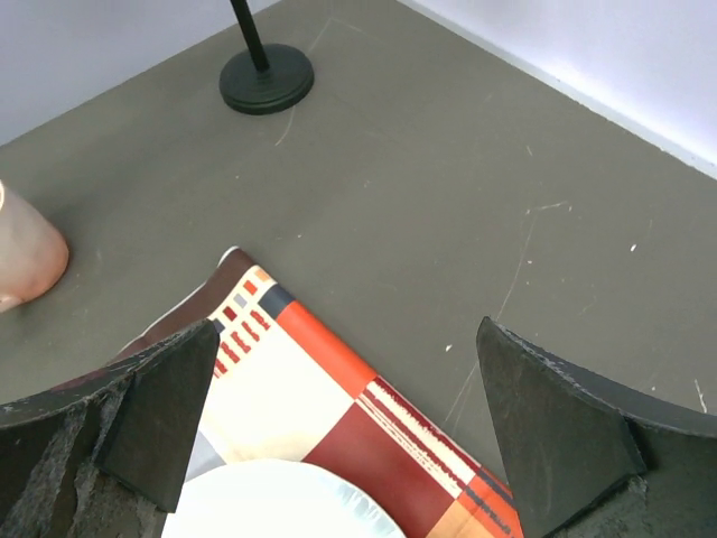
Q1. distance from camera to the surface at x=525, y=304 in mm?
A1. 356 millimeters

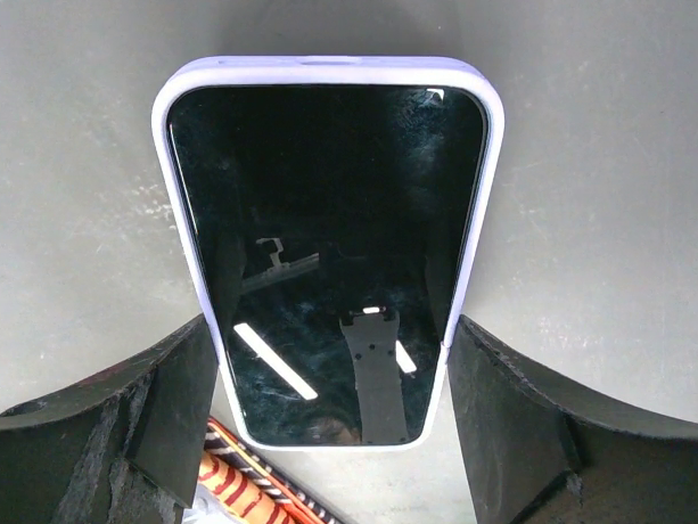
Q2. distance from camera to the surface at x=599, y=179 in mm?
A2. 125 millimeters

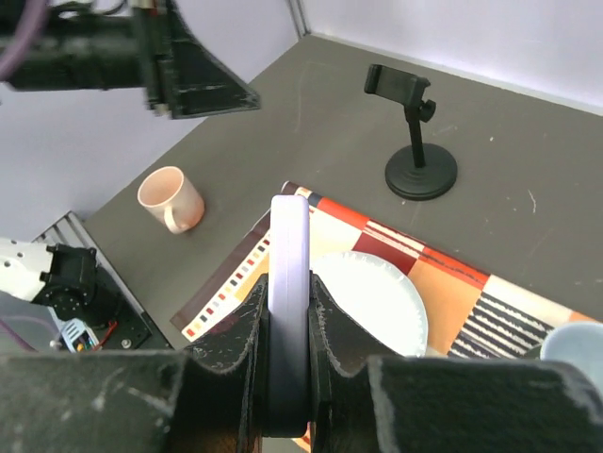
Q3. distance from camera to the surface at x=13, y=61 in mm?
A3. 272 millimeters

